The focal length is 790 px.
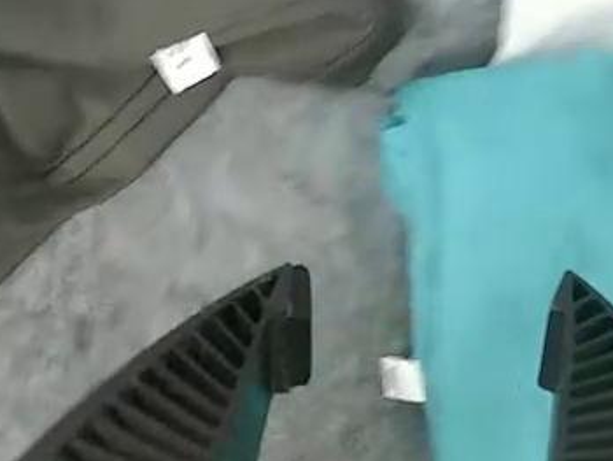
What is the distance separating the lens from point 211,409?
0.335ft

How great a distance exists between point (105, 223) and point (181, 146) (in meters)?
0.035

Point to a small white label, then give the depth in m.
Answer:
(186, 63), 0.240 m

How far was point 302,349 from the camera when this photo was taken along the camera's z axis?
0.126 meters

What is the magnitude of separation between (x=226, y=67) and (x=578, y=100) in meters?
0.107

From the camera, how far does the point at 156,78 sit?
24.6 cm

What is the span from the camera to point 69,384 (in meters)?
0.272

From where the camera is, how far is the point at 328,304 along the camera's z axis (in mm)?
269

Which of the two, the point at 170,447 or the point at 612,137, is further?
the point at 612,137

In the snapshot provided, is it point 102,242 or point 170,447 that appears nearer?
point 170,447

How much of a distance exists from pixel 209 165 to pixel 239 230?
2.3 cm

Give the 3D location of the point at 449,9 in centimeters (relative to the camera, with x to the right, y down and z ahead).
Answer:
(4.5, -7.0, 24.6)

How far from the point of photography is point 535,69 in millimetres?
229

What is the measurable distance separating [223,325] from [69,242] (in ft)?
0.517

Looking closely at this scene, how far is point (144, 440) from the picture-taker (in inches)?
3.78

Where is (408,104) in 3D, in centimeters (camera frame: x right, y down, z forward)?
(3.0, -3.7, 23.1)

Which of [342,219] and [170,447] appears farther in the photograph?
[342,219]

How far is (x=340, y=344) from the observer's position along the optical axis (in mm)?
273
